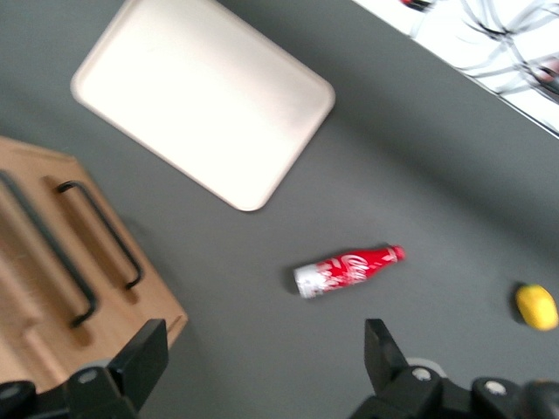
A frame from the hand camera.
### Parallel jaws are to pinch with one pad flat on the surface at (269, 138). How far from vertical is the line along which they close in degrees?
around 0 degrees

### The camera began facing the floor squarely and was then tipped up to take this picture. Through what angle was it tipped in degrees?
around 4 degrees

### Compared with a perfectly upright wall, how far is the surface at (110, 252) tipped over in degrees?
around 8 degrees

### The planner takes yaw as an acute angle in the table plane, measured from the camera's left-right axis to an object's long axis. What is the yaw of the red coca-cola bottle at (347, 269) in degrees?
around 17 degrees

